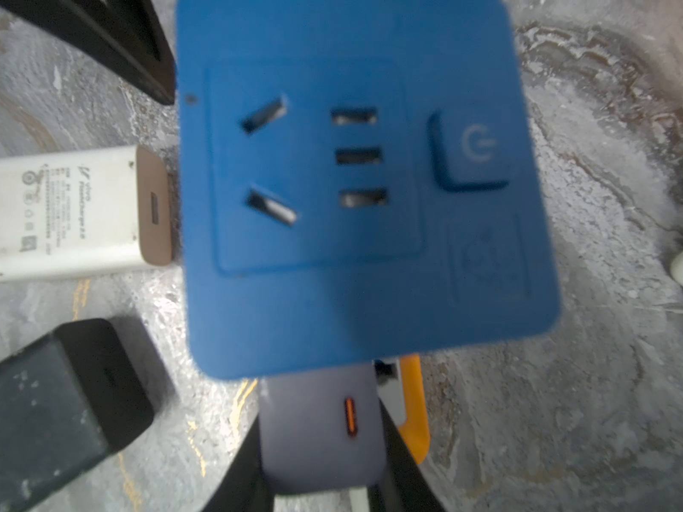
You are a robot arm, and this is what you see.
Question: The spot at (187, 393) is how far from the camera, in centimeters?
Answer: 12.0 cm

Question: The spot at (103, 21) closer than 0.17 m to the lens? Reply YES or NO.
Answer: YES

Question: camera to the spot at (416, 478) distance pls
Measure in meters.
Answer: 0.064 m

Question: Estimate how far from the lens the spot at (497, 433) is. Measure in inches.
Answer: 5.4 in

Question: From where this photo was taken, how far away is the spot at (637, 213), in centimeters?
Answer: 15.8 cm

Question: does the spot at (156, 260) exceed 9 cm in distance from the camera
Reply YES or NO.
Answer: YES

